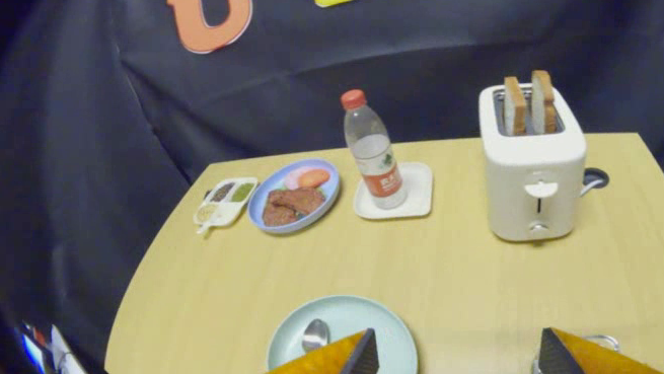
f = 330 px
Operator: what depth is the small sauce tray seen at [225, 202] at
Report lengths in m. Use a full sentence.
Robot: From where the picture was taken, the small sauce tray seen at [225, 202] is about 0.732 m away.
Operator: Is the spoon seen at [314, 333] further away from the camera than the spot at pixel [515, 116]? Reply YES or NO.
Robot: YES
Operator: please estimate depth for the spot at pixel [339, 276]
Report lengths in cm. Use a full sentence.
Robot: From the viewpoint of this photo, the spot at pixel [339, 276] is 47.2 cm away.
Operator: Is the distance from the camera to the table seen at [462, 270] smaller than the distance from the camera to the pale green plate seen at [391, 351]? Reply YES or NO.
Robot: NO
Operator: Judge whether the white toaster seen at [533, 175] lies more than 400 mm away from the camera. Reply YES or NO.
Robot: NO
